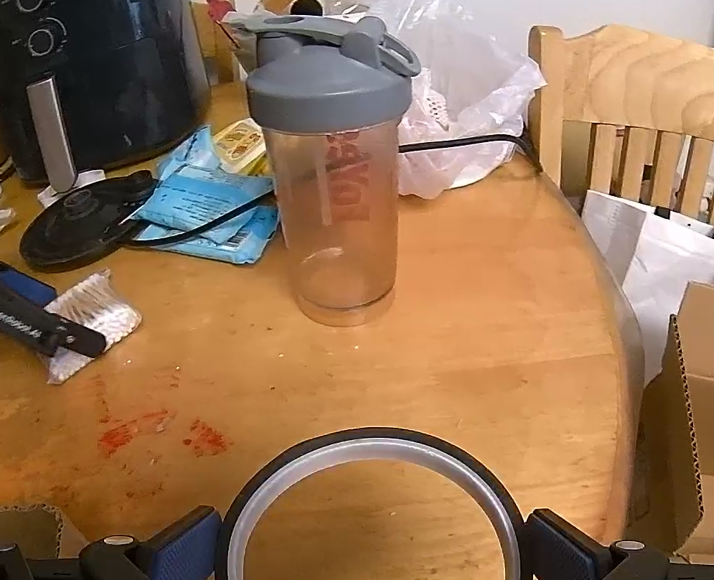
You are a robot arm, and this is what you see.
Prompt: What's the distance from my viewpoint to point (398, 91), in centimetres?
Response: 27.0

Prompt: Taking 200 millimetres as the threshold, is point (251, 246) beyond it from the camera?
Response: yes

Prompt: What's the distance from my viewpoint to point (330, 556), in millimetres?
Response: 252

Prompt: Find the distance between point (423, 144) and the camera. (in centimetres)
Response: 38.4

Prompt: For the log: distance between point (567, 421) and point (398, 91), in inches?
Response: 8.3

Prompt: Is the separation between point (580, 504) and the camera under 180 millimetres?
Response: no

